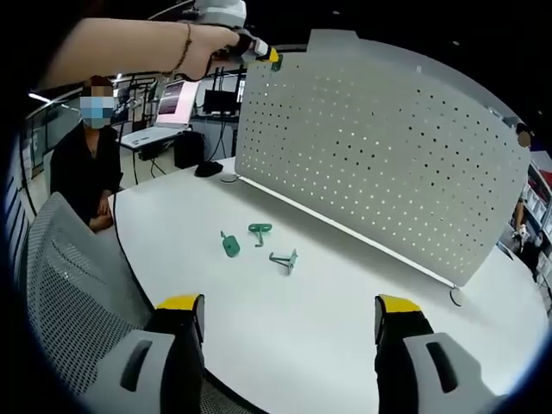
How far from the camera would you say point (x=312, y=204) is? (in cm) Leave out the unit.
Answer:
42.5
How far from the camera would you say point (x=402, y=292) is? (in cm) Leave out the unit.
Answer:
25.9
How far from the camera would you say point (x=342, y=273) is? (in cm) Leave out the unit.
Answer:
28.8
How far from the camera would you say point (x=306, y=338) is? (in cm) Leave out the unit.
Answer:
18.4
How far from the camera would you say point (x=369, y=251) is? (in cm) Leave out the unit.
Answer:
34.9
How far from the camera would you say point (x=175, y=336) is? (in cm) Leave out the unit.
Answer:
5.4
